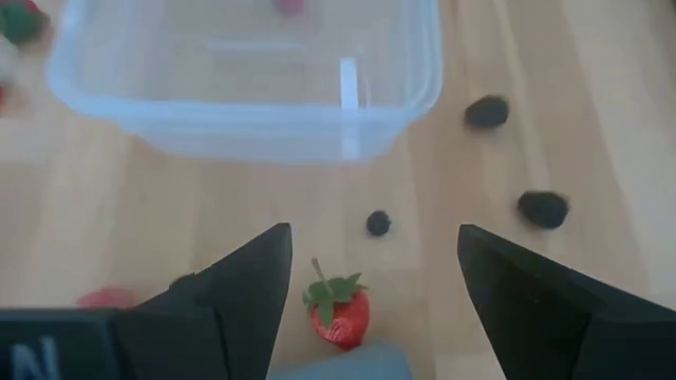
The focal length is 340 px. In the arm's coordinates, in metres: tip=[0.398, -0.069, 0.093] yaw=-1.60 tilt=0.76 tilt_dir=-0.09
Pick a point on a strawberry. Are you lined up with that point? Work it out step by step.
Strawberry: pixel (334, 297)
Where the gripper would land if lowered vertically: (349, 282)
Error right in the image: about -0.009 m
Error up in the image: about -0.007 m
Image right, in the arm's axes = (cos(yaw), sin(yaw)) = (cos(-1.60), sin(-1.60)) = (-0.029, -1.000)
Image up, in the arm's axes = (-sin(yaw), cos(yaw)) = (1.000, -0.029)
Move = error right * image right + error up * image up = -0.009 * (-0.029, -1.000) + (-0.007) * (1.000, -0.029) = (-0.007, 0.009) m
Target = tip + move = (0.398, -0.069) + (-0.007, 0.009) = (0.391, -0.060) m
Distance to move = sqrt((-0.007)^2 + 0.009^2) = 0.011 m
Lined up (within 0.02 m)? 0.011 < 0.02, so yes
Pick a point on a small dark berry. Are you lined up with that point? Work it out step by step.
Small dark berry: pixel (543, 207)
Where the gripper would land if lowered vertically: (349, 282)
Error right in the image: about 0.119 m
Error up in the image: about 0.045 m
Image right, in the arm's axes = (cos(yaw), sin(yaw)) = (cos(-1.60), sin(-1.60)) = (-0.029, -1.000)
Image up, in the arm's axes = (-sin(yaw), cos(yaw)) = (1.000, -0.029)
Move = error right * image right + error up * image up = 0.119 * (-0.029, -1.000) + 0.045 * (1.000, -0.029) = (0.042, -0.120) m
Target = tip + move = (0.398, -0.069) + (0.042, -0.120) = (0.440, -0.189) m
Distance to move = sqrt(0.042^2 + (-0.120)^2) = 0.127 m
Lined up (within 0.02 m)? 0.127 >= 0.02, so no
